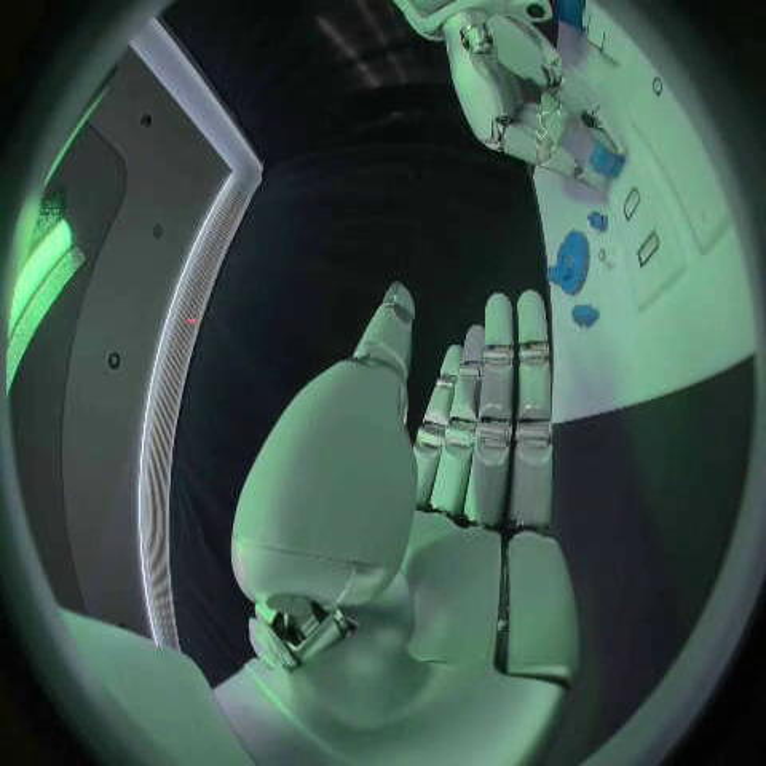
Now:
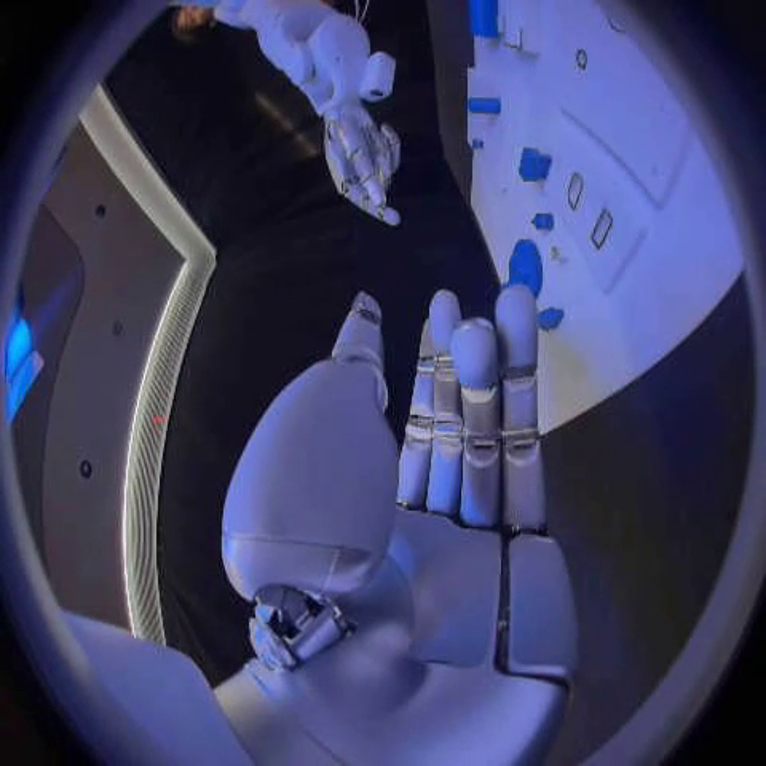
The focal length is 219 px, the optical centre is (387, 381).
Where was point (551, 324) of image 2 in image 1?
[586, 321]
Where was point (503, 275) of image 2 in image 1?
[552, 258]
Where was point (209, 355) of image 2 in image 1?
[249, 266]
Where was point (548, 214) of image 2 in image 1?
[603, 216]
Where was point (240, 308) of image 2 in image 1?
[284, 226]
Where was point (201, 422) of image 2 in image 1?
[234, 329]
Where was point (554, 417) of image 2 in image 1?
[573, 410]
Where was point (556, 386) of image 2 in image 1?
[578, 381]
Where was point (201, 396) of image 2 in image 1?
[237, 305]
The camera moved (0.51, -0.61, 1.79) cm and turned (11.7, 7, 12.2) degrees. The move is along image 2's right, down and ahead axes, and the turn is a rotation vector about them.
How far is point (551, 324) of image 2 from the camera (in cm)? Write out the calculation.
In image 1: (586, 321)
Lens distortion: too large to triangulate
Depth by eye ≈ 17.1 cm
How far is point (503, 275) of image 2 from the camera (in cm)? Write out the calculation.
In image 1: (552, 258)
Lens distortion: too large to triangulate
Depth by eye ≈ 29.2 cm
